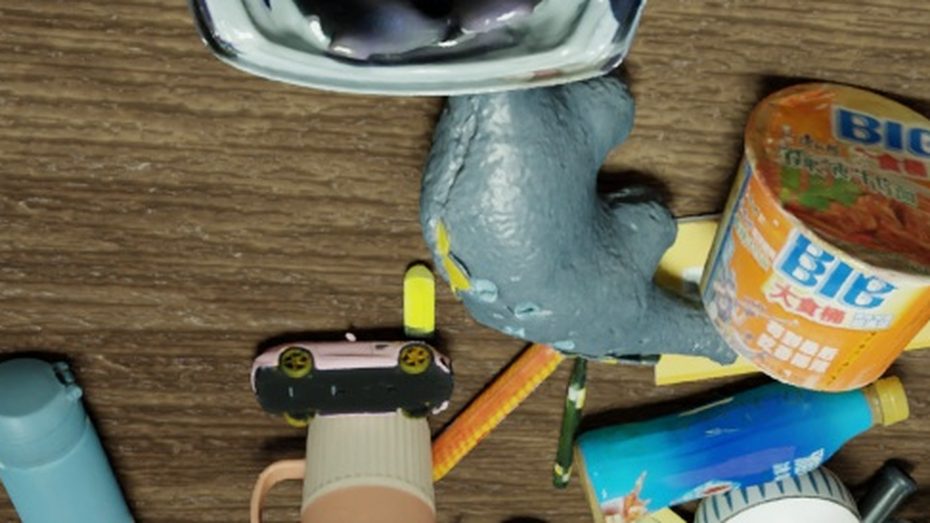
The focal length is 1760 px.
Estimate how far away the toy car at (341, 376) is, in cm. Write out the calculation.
Edge pixels: (251, 378), (453, 374)
True size ~ 12.3 cm
Size in pixels = sqrt((453 - 251)**2 + (378 - 374)**2) = 202 px
Depth = focal length * true size / size in pixels = 1760 * 12.3 / 202 = 107.2 cm
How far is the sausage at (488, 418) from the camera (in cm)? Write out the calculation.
Edge pixels: (432, 474), (557, 350)
True size ~ 11.3 cm
Size in pixels = sqrt((557 - 432)**2 + (474 - 350)**2) = 176 px
Depth = focal length * true size / size in pixels = 1760 * 11.3 / 176 = 113.0 cm
